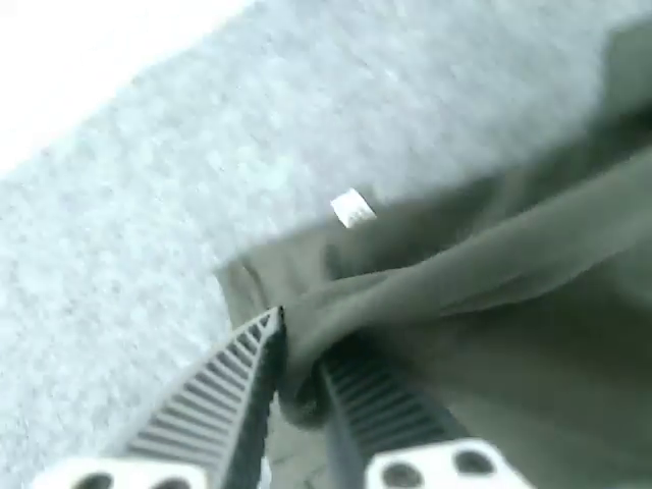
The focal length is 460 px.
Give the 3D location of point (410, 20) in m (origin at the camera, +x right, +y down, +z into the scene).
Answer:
(0.045, -0.104, 0.218)

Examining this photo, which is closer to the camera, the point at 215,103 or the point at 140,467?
the point at 140,467

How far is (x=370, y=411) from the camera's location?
9.0 centimetres

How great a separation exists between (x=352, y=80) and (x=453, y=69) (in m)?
0.047

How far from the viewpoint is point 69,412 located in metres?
0.242

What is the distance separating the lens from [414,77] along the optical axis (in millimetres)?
216

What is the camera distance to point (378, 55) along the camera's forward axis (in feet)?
0.728

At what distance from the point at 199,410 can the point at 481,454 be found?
5.1cm

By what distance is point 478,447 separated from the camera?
0.249ft

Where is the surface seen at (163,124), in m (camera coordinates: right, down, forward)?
(-0.081, -0.063, 0.249)

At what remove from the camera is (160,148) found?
0.248 meters

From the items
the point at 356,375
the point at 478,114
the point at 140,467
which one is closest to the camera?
the point at 140,467

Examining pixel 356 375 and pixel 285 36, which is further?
pixel 285 36

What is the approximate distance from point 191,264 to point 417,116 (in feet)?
0.431

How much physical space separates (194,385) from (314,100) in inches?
6.59

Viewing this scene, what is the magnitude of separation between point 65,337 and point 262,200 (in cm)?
13.0

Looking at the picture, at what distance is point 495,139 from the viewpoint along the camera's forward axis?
20.3cm

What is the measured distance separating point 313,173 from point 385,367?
13.5cm

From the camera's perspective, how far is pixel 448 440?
0.265 ft

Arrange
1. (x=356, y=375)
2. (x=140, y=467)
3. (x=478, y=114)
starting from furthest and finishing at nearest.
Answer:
1. (x=478, y=114)
2. (x=356, y=375)
3. (x=140, y=467)

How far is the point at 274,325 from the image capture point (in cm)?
11.8

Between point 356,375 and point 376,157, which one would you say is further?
point 376,157

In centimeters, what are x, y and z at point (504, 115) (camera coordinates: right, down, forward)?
(8.3, -5.5, 20.3)
